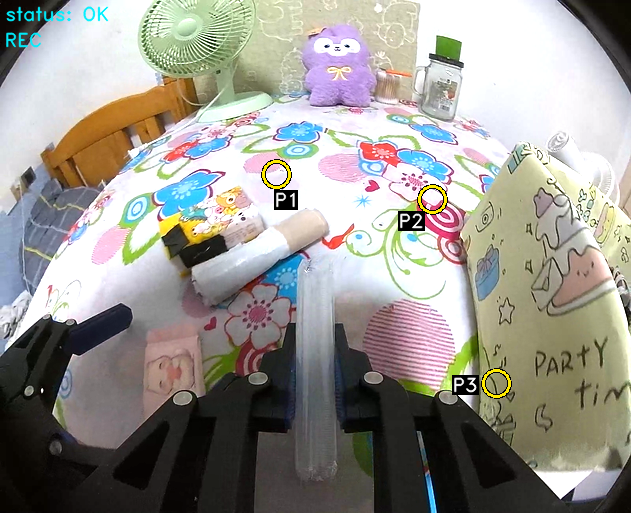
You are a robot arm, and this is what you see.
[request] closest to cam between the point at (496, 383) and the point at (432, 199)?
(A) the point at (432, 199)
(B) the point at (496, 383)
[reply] B
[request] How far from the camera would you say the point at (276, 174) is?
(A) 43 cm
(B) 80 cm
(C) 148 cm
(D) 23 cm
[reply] D
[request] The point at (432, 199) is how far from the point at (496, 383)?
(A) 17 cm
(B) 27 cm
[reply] A
